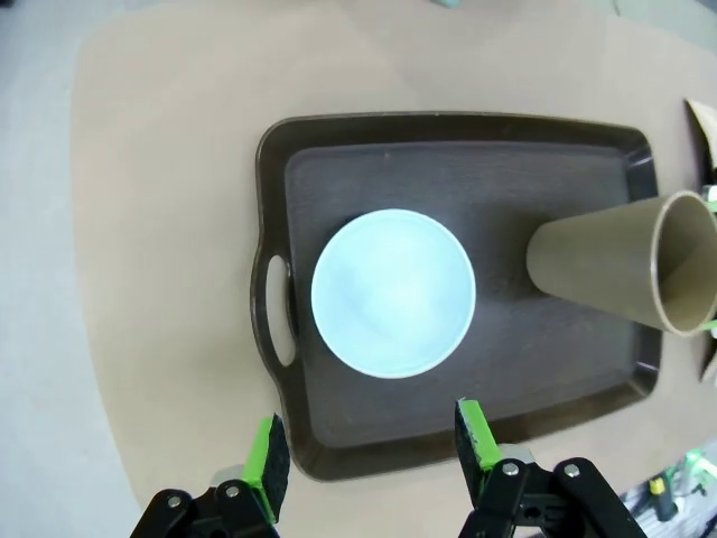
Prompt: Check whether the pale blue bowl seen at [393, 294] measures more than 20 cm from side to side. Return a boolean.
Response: False

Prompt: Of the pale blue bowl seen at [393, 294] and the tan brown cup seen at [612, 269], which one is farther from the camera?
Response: pale blue bowl

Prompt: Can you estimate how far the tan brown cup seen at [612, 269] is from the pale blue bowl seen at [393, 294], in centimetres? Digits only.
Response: 15.9

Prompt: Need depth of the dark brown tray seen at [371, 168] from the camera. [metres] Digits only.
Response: 0.320

